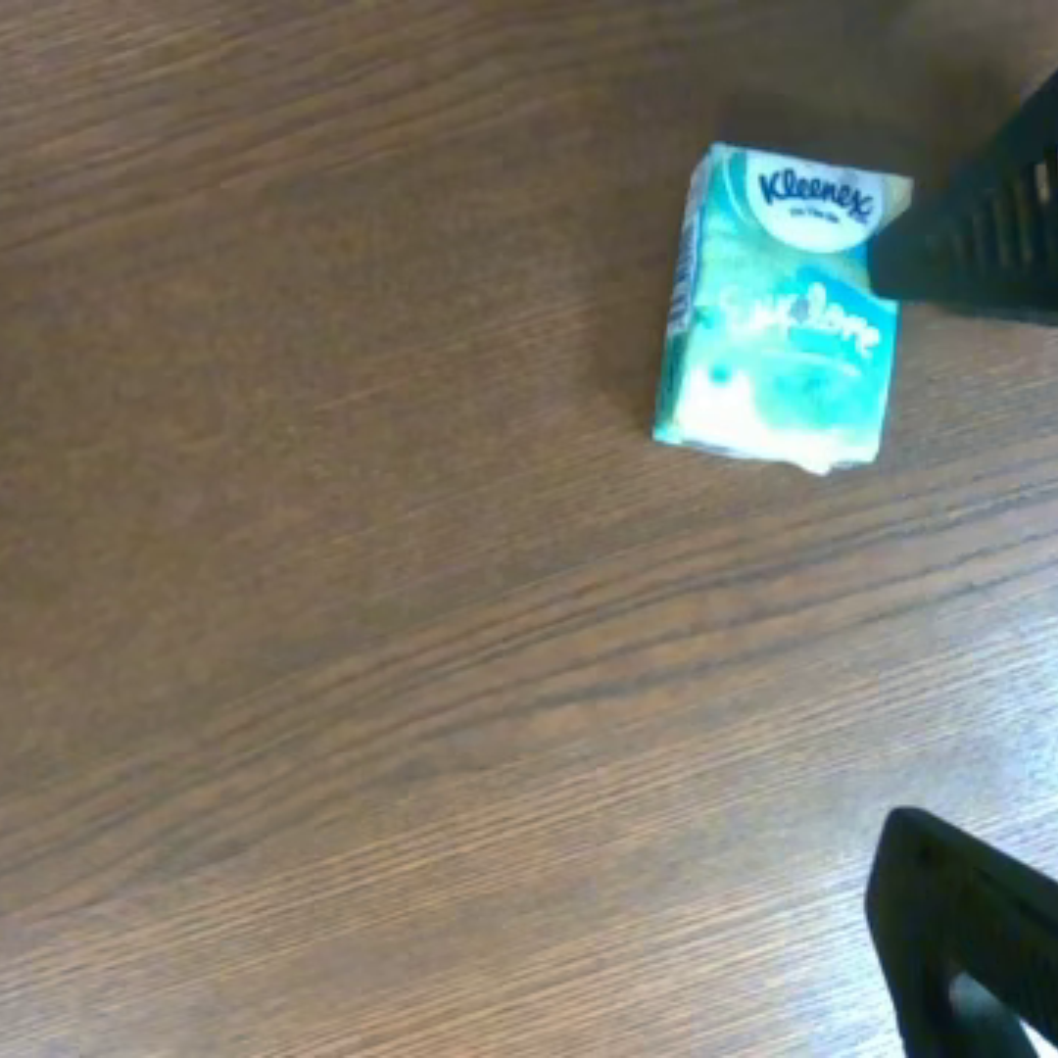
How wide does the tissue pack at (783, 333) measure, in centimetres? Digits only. 5.6
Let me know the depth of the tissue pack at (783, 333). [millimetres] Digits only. 240
